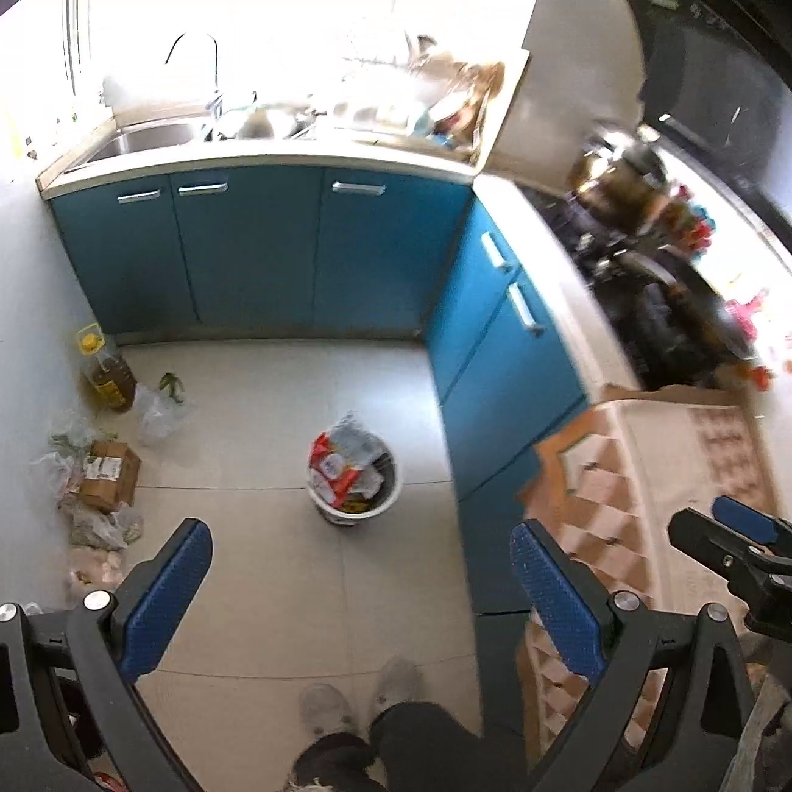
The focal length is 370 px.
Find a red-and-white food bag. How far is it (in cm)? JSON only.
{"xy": [335, 466], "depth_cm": 89.4}
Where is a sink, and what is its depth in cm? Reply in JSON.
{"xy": [143, 137], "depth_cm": 84.3}
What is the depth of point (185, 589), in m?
0.089
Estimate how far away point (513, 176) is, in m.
0.837
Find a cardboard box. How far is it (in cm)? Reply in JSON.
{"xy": [109, 476], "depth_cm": 88.5}
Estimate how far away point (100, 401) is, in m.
1.144
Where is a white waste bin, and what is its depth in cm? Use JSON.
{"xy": [390, 495], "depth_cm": 88.6}
